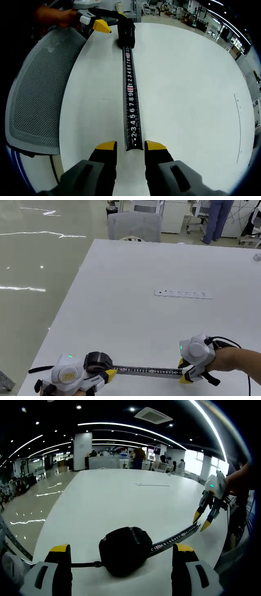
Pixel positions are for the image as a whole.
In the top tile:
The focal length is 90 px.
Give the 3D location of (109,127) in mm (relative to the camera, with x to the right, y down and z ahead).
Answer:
(-40, 47, 144)

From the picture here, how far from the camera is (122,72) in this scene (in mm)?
186

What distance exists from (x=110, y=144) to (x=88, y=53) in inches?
10.78

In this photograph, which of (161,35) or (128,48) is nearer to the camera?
(128,48)

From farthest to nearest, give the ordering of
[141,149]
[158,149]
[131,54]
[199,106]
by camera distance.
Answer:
[131,54] > [199,106] > [141,149] > [158,149]

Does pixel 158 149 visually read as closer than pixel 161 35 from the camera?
Yes

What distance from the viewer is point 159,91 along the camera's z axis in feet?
0.54

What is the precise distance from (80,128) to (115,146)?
3.93 inches

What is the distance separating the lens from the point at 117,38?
24.7cm

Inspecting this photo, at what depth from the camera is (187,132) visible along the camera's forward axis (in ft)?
0.43

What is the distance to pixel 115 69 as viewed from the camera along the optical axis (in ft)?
0.62

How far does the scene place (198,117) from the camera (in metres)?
0.14

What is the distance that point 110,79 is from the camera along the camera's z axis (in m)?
0.18

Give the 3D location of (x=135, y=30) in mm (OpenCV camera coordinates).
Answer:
(15, -299, 273)

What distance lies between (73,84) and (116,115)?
0.477ft

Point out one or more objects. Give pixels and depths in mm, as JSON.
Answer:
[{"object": "blade", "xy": [130, 81], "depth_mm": 162}]

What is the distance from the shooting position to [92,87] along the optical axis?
175 millimetres

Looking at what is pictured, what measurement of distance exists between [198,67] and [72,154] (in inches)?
15.48
